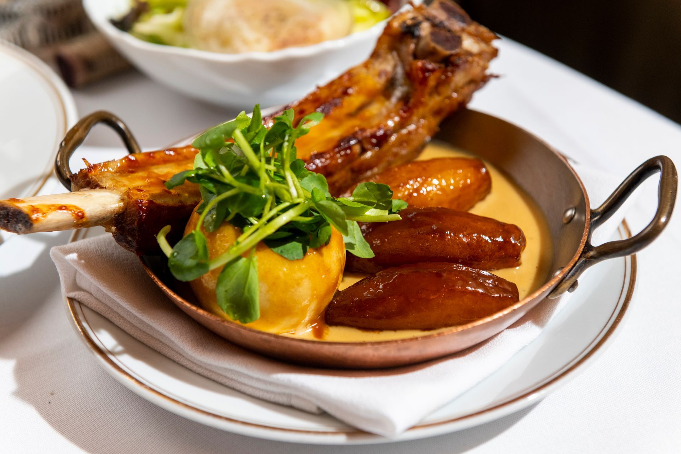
the white napkin @ (292, 382) range from camera (centimeters): 34
the caramelized glazed potato @ (421, 298) size along longest axis (centimeters): 8
the pea shoot garnish physical width (centimeters): 10
gripper opening for the caramelized glazed potato @ (421, 298) (centimeters): 3
